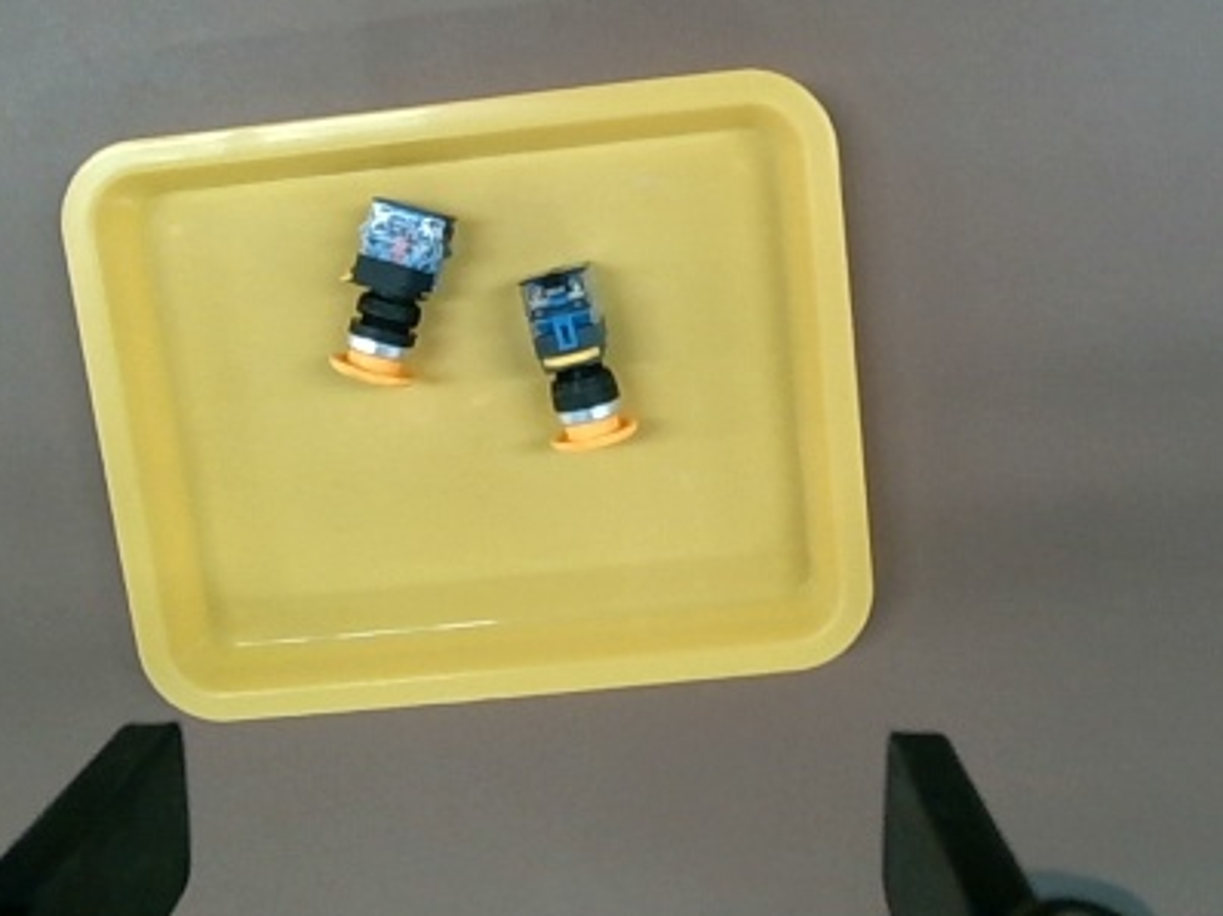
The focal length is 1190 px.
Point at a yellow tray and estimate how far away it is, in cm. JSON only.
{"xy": [345, 545], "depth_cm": 55.9}
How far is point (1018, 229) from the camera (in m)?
0.527
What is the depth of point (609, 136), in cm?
52.0
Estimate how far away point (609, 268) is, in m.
0.535
